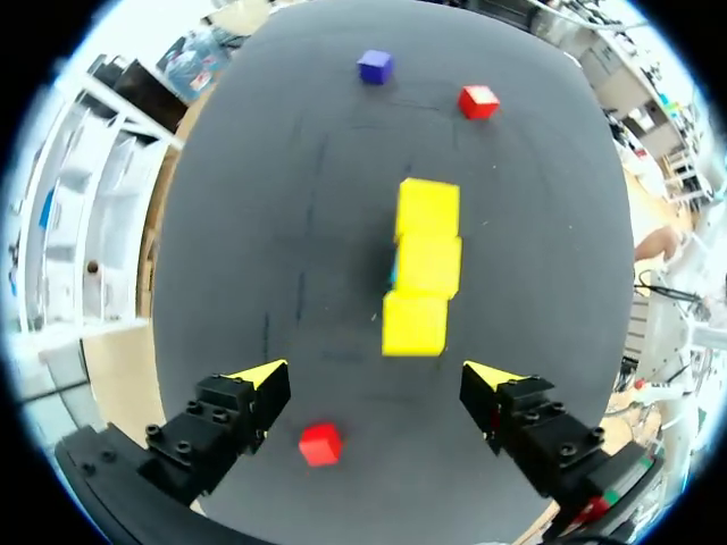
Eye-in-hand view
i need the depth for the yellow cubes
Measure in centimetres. 11.7
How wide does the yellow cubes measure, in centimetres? 3.4
